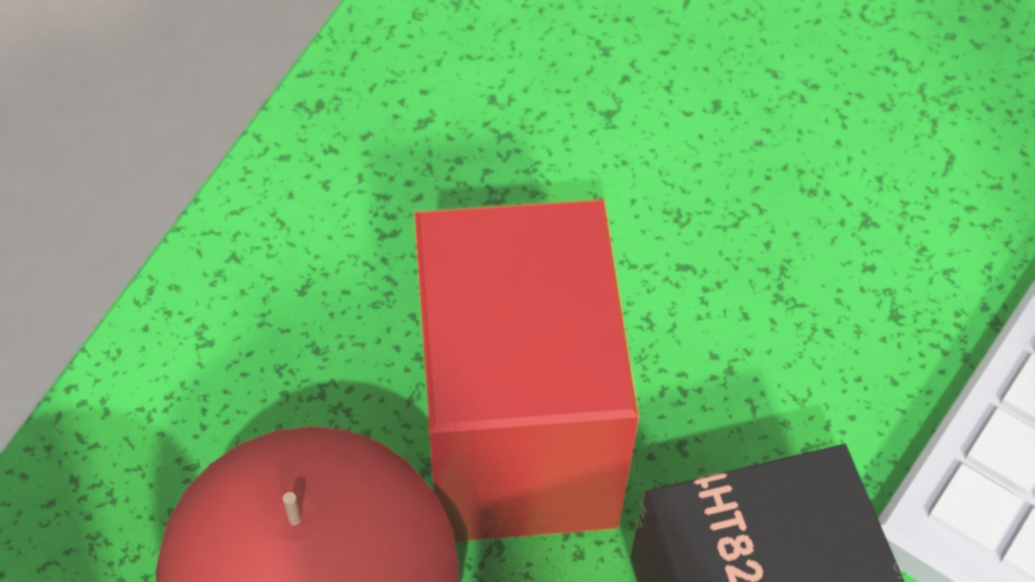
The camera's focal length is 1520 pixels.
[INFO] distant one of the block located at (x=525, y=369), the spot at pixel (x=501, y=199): the spot at pixel (x=501, y=199)
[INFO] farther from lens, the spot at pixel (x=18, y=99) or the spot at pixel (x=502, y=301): the spot at pixel (x=18, y=99)
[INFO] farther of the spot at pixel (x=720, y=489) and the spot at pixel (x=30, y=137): the spot at pixel (x=30, y=137)
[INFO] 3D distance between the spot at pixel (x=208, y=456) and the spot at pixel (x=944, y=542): 0.180 m
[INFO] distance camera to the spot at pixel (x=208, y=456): 0.381 m
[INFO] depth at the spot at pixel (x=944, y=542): 0.357 m
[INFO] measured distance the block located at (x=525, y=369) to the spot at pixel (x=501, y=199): 0.108 m
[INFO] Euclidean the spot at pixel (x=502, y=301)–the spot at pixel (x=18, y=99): 1.342 m
